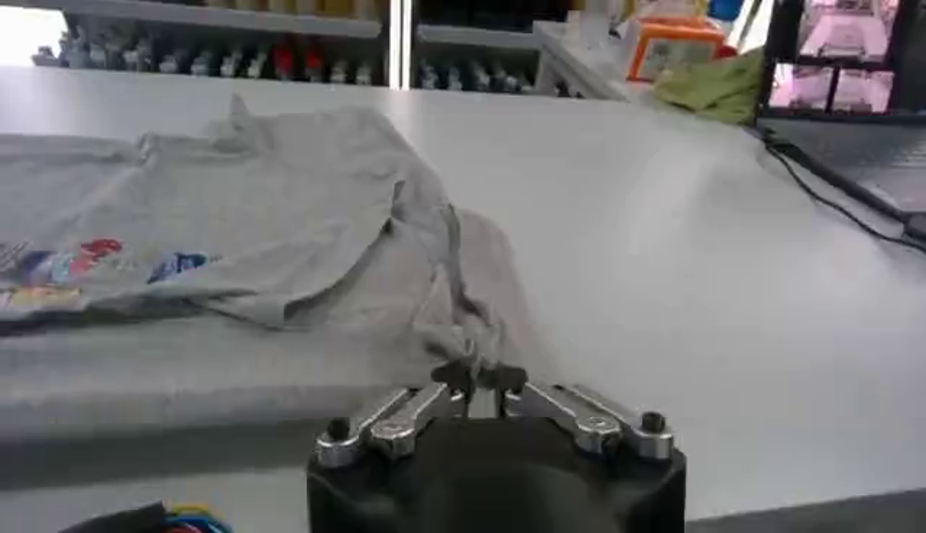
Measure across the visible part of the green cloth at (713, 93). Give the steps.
Physical size: about 8.7 cm
Edges: (706, 63), (719, 119)
Apparent size = sqrt((719 - 706)^2 + (119 - 63)^2) = 57 px
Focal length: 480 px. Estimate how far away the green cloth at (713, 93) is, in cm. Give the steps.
Depth = focal length * physical size / apparent size = 480 * 8.7 / 57 = 73.3 cm
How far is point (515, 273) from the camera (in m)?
0.351
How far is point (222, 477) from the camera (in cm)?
21.2
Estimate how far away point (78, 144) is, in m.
0.426
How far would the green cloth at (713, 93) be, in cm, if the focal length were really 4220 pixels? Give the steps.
Depth = focal length * physical size / apparent size = 4220 * 8.7 / 57 = 644.1 cm
